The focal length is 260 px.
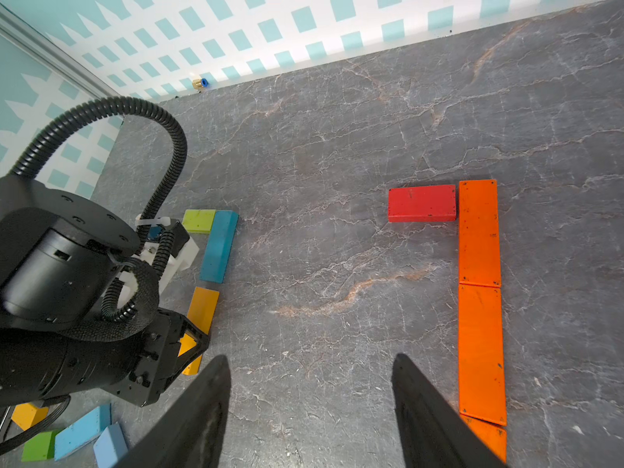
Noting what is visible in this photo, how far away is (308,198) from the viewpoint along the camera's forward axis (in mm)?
323

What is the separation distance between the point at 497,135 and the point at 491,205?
7.9 centimetres

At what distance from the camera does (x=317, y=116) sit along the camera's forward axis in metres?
0.358

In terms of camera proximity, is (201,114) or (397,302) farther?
(201,114)

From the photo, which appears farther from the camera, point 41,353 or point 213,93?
point 213,93

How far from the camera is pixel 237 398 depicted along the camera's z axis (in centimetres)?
28.4

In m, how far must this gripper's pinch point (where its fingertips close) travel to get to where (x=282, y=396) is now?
0.200

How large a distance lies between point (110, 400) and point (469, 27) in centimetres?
66.4

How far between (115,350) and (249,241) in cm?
17.2

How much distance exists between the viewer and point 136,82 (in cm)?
57.4

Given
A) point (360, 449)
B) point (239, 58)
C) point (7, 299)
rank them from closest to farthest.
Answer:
point (7, 299)
point (360, 449)
point (239, 58)

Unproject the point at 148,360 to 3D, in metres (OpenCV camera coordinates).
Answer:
(-0.138, 0.099, 0.222)

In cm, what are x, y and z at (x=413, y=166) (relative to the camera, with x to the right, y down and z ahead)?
(11.0, -6.8, 28.1)

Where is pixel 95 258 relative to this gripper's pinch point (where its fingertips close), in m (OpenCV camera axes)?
(-0.125, -0.035, 0.054)

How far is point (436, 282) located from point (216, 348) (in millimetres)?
253

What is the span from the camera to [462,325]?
0.692 ft

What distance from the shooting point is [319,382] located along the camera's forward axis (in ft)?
0.839

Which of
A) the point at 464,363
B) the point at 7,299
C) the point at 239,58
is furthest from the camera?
the point at 239,58

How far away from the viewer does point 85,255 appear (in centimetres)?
14.7

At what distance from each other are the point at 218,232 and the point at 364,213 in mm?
191

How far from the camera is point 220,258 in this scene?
0.335 m

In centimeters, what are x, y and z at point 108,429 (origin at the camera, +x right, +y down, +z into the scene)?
(-25.0, 22.4, 32.7)

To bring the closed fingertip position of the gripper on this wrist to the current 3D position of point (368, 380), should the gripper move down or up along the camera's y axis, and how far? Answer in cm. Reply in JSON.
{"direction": "down", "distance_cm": 7.5}

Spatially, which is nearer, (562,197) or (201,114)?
(562,197)

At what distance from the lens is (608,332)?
187 mm

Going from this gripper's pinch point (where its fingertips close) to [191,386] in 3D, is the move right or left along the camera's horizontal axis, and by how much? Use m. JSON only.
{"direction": "left", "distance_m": 0.036}

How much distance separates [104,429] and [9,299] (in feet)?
0.951
